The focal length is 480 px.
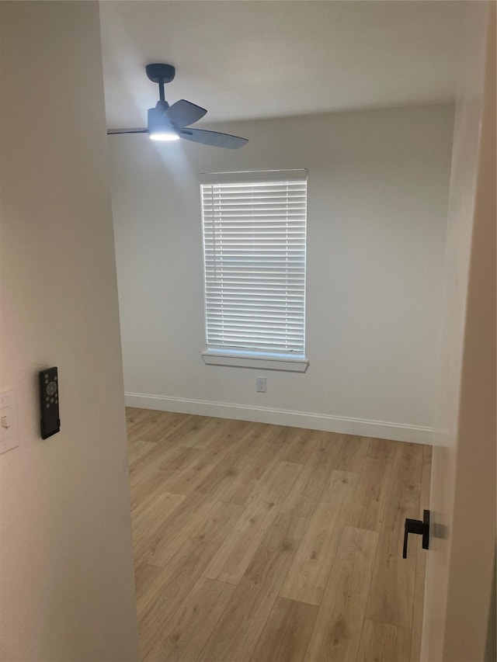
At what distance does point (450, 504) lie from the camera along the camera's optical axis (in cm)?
55

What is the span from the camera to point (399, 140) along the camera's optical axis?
10.9 ft

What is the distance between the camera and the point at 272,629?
1.97 m

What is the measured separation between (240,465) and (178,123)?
224cm

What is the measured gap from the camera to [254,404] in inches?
161

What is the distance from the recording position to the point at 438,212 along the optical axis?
3332 mm

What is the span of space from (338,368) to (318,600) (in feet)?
6.33

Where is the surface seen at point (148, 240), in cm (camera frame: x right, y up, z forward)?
(-86, 77, 409)

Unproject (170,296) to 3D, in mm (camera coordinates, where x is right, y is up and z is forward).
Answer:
(-679, 297, 4148)

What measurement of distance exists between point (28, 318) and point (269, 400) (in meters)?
3.08

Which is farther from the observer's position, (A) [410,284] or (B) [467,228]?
(A) [410,284]

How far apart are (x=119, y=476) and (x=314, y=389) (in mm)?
2561

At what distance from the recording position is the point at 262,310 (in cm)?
394

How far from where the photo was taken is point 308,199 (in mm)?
3611

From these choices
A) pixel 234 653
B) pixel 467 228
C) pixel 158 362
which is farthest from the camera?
pixel 158 362

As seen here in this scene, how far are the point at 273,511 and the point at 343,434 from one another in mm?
1234

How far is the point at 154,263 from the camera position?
411 centimetres

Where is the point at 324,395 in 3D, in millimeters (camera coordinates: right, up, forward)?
(612, -521, 3855)

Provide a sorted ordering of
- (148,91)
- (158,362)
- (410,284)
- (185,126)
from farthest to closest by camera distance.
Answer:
(158,362)
(410,284)
(148,91)
(185,126)

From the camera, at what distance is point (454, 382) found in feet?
1.89

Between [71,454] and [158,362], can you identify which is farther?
[158,362]

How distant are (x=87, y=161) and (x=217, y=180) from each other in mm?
2635

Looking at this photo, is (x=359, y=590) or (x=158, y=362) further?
(x=158, y=362)
